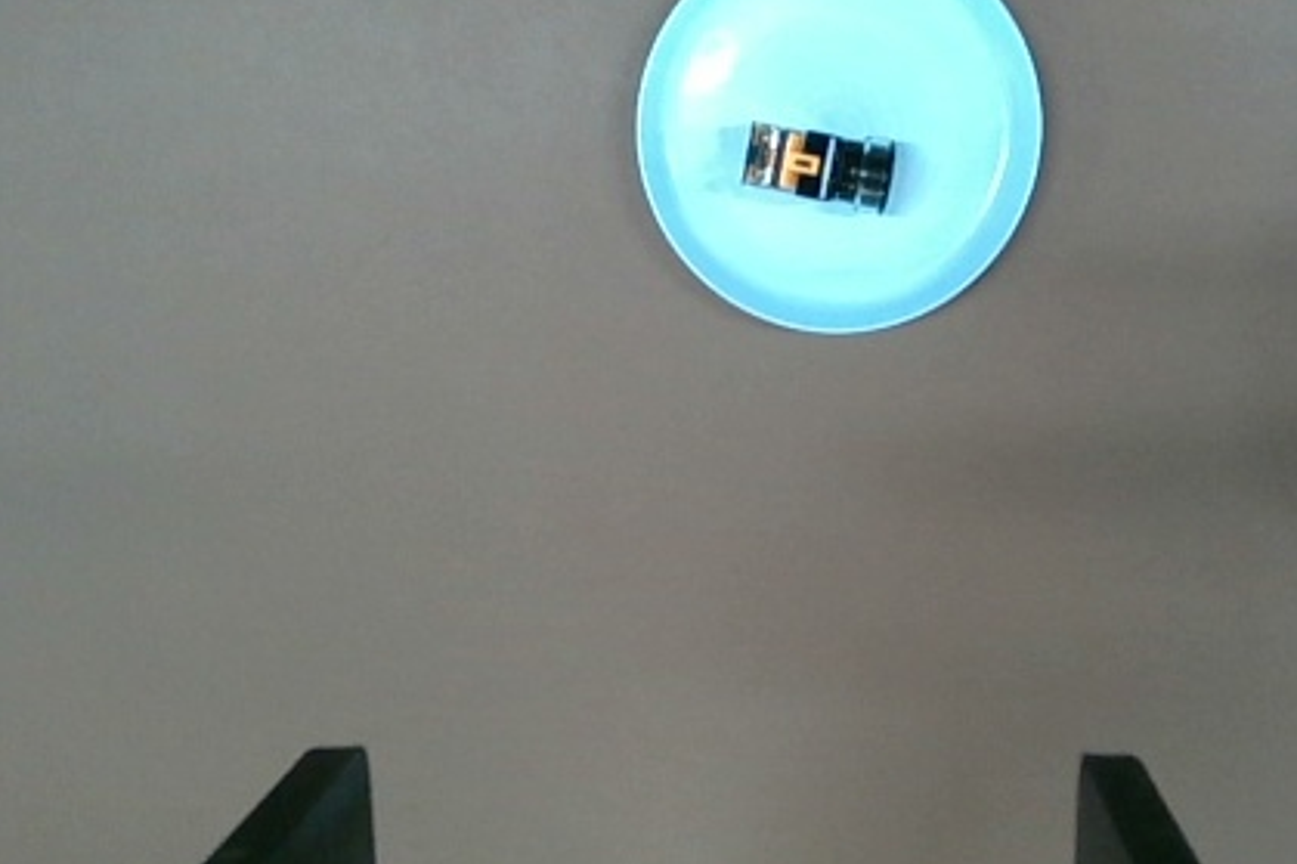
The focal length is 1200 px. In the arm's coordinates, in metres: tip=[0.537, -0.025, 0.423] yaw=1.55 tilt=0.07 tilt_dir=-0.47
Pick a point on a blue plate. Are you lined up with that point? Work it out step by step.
Blue plate: at (855, 29)
Going straight down, the gripper lands at: (806, 359)
Offset right in the picture ≈ 0.027 m
Offset up in the picture ≈ 0.155 m
Picture right, in the arm's axes = (cos(yaw), sin(yaw)) = (cos(1.55), sin(1.55)) = (0.021, 1.000)
Picture up, in the arm's axes = (-sin(yaw), cos(yaw)) = (-1.000, 0.021)
Move = offset right × picture right + offset up × picture up = 0.027 × (0.021, 1.000) + 0.155 × (-1.000, 0.021) = (-0.154, 0.030) m
Target = tip + move = (0.537, -0.025) + (-0.154, 0.030) = (0.383, 0.005) m
Distance to move = √((-0.154)² + 0.030²) = 0.157 m
Lined up (within 0.02 m)? 0.157 ≥ 0.02, so no
